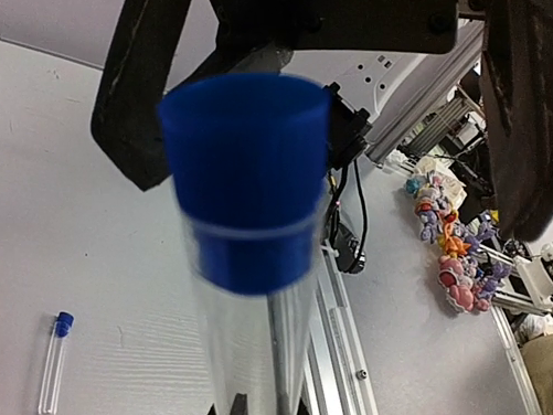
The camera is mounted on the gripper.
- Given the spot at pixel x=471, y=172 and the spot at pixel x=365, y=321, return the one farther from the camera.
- The spot at pixel x=471, y=172.
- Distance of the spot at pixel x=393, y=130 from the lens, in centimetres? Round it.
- 72 cm.
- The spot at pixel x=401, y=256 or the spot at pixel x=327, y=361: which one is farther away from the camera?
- The spot at pixel x=401, y=256.
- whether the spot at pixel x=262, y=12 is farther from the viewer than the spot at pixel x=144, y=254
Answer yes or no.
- No.
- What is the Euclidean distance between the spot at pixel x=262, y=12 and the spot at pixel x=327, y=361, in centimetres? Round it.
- 34 cm.
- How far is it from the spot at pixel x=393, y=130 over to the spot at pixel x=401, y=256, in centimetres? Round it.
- 27 cm.
